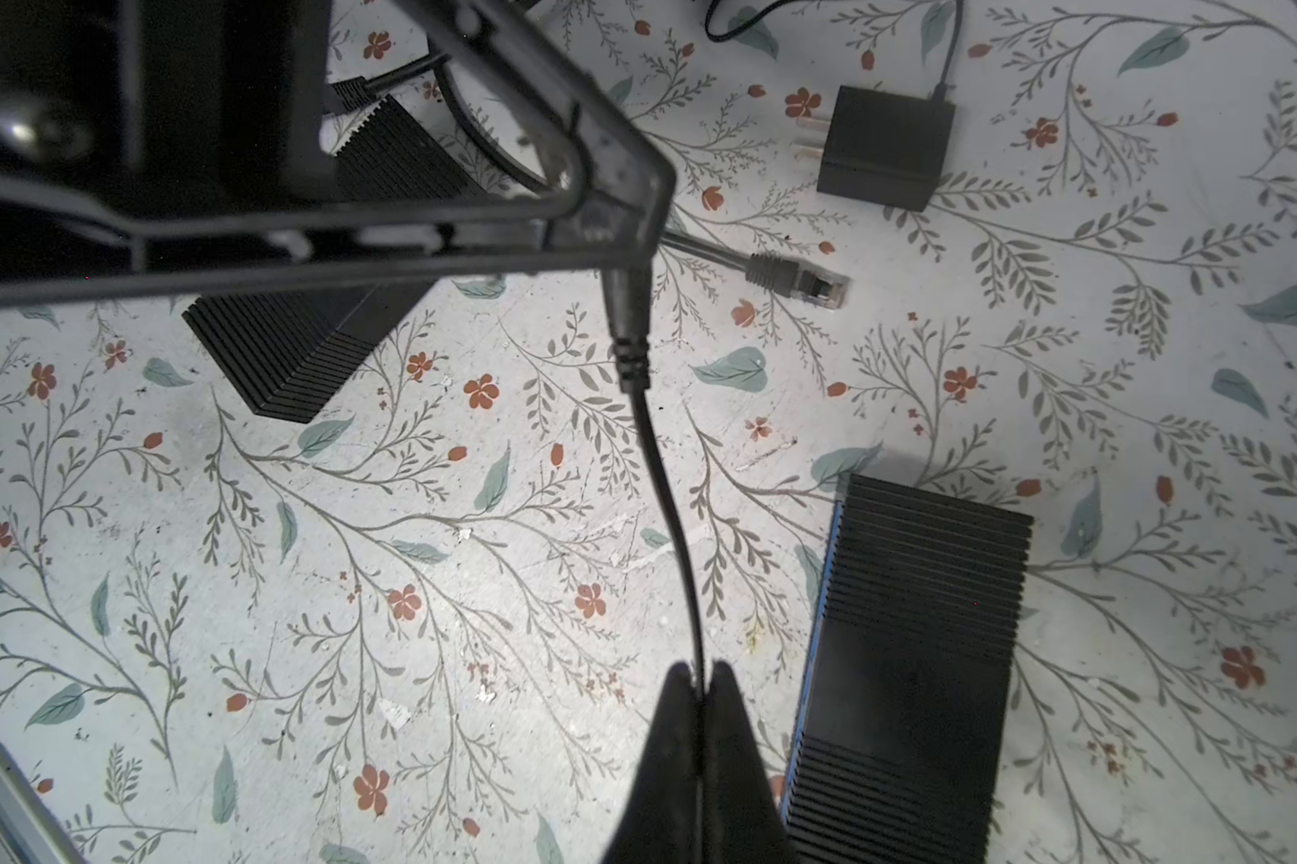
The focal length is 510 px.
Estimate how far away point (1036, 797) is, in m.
0.19
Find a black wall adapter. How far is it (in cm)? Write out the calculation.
Location: (888, 134)
Opposite edges: (827, 135), (944, 158)
Size in the image = sqrt((944 - 827)**2 + (158 - 135)**2) = 119 px
True size ~ 4.8 cm
Depth = focal length * true size / size in the image = 510 * 4.8 / 119 = 20.6 cm
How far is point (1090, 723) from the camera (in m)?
0.19
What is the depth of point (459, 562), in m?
0.23
